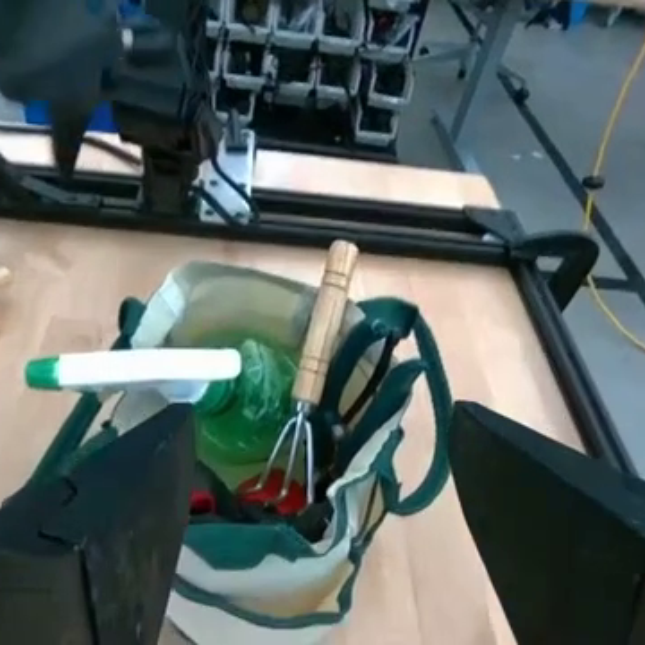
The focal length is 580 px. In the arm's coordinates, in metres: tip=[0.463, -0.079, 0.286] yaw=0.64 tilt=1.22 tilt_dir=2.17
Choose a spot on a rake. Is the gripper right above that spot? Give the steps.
Rake: at (310, 387)
Spot straight below the gripper: below the image
Error right in the image ≈ 0.032 m
Error up in the image ≈ 0.149 m
Image right, in the arm's axes = (cos(yaw), sin(yaw)) = (cos(0.64), sin(0.64)) = (0.802, 0.597)
Image up, in the arm's axes = (-sin(yaw), cos(yaw)) = (-0.597, 0.802)
Move = error right × image right + error up × image up = 0.032 × (0.802, 0.597) + 0.149 × (-0.597, 0.802) = (-0.063, 0.139) m
New position = tip + move = (0.463, -0.079) + (-0.063, 0.139) = (0.400, 0.060) m
Length of the move = √((-0.063)² + 0.139²) = 0.153 m
Lined up (within 0.02 m)? 0.153 ≥ 0.02, so no
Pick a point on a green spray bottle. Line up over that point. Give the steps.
Green spray bottle: at (156, 373)
Spot straight below the gripper: below the image
Error right in the image ≈ -0.046 m
Error up in the image ≈ 0.108 m
Image right, in the arm's axes = (cos(yaw), sin(yaw)) = (cos(0.64), sin(0.64)) = (0.802, 0.597)
Image up, in the arm's axes = (-sin(yaw), cos(yaw)) = (-0.597, 0.802)
Move = error right × image right + error up × image up = -0.046 × (0.802, 0.597) + 0.108 × (-0.597, 0.802) = (-0.101, 0.059) m
New position = tip + move = (0.463, -0.079) + (-0.101, 0.059) = (0.362, -0.020) m
Length of the move = √((-0.101)² + 0.059²) = 0.117 m
Lined up before the move (within 0.02 m)? 0.117 ≥ 0.02, so no
